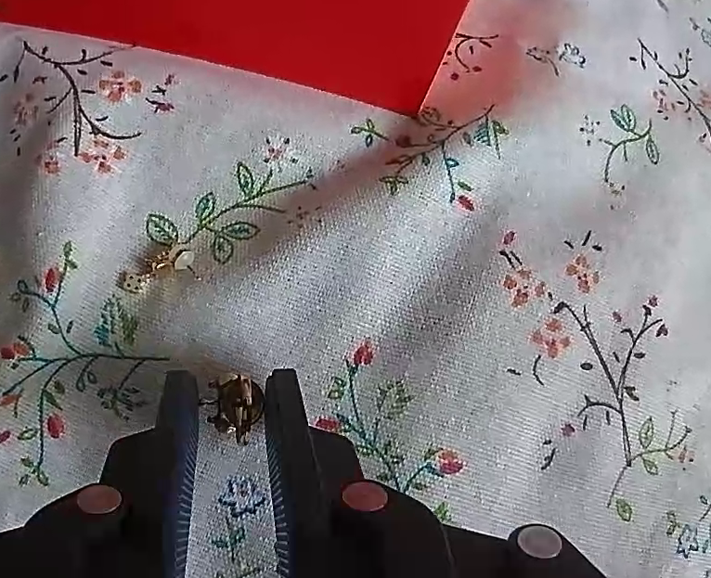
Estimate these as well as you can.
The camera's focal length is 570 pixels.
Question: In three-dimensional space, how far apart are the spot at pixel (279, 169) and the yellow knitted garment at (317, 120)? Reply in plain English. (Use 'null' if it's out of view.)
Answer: null

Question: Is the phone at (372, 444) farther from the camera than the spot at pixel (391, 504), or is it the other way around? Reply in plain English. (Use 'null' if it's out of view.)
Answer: null

